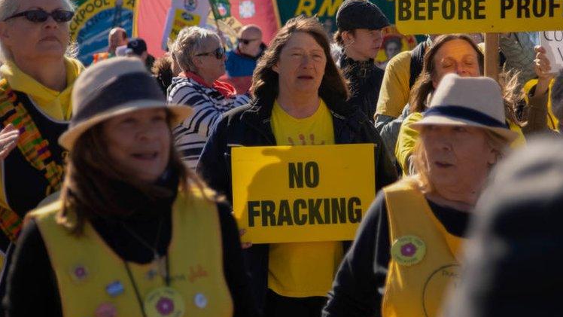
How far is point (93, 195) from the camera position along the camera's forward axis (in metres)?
3.32

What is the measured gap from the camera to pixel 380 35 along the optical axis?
821cm

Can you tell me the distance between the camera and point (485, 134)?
166 inches

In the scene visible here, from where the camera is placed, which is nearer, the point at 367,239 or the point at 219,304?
the point at 219,304

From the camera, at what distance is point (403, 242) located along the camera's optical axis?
3896 millimetres

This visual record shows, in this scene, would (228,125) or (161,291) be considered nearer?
(161,291)

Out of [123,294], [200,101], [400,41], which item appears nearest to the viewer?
[123,294]

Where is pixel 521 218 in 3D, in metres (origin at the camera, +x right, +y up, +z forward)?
(0.25, -0.06, 1.36)

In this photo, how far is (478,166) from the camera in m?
4.15

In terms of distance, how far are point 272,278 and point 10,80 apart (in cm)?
177

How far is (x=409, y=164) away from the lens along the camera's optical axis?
576 cm

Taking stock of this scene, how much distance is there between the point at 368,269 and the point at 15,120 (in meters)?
1.35

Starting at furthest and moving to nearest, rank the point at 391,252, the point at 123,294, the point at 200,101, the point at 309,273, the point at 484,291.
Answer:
the point at 200,101, the point at 309,273, the point at 391,252, the point at 123,294, the point at 484,291

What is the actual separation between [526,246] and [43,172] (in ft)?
10.8

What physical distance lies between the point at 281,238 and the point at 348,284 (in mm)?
1792

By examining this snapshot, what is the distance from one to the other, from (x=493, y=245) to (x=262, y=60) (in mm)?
4956

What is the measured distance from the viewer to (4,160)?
175 inches

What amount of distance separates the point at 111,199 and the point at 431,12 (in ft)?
11.3

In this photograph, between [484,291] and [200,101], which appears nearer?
[484,291]

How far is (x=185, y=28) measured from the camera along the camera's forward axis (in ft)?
28.6

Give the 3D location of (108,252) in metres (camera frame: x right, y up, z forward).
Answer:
(-0.43, -0.24, 3.29)

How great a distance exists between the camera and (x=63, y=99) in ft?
15.2

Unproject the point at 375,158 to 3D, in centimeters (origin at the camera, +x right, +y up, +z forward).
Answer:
(43, 0, 601)
